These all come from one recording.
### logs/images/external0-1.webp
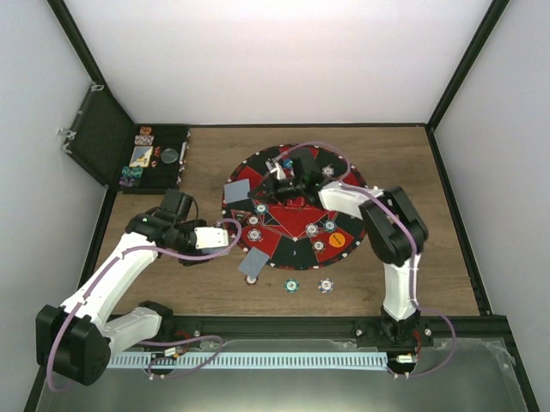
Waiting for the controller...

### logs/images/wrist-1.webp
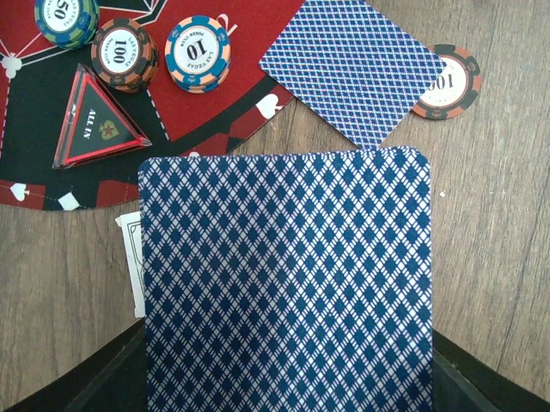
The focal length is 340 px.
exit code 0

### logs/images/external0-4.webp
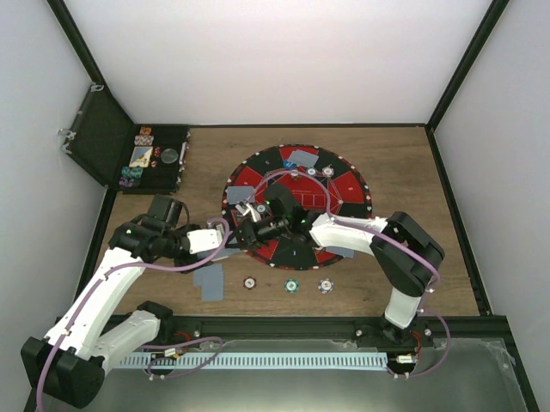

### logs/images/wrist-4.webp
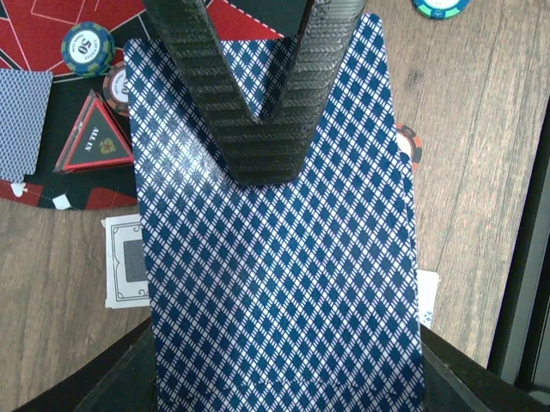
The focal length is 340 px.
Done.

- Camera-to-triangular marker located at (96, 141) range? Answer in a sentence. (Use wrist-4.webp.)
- I'd estimate 25.7 cm.
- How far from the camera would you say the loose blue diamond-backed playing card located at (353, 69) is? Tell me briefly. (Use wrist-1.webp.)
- About 18.7 cm from the camera.
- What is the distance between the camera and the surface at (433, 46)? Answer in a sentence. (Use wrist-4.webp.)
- I'd say 23.3 cm.
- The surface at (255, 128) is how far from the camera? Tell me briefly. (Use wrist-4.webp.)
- Approximately 6.6 cm.
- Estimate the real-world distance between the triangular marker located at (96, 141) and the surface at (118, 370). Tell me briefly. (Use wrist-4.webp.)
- About 23.9 cm apart.
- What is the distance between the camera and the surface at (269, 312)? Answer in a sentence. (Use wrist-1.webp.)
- It's about 7.2 cm away.
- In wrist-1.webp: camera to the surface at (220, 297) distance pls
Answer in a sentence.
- The surface at (220, 297) sits about 7.3 cm away.
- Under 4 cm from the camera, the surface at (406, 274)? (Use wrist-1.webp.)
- nope
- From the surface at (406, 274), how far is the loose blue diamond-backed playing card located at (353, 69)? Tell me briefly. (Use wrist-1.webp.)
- About 15.1 cm apart.
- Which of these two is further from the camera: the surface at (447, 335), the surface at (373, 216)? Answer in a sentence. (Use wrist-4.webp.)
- The surface at (447, 335) is further.
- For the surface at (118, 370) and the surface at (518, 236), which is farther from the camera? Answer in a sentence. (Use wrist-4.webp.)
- The surface at (518, 236) is farther.
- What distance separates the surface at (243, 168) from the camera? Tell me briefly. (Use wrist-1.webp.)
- About 7.3 cm.
